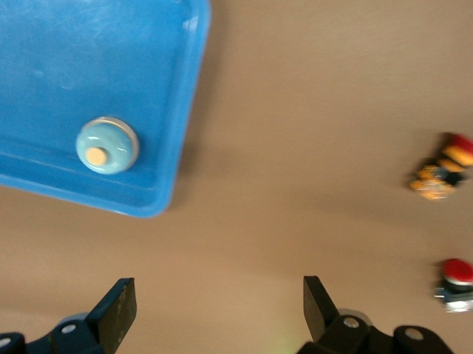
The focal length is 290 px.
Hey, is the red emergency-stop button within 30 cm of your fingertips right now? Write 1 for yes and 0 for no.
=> 0
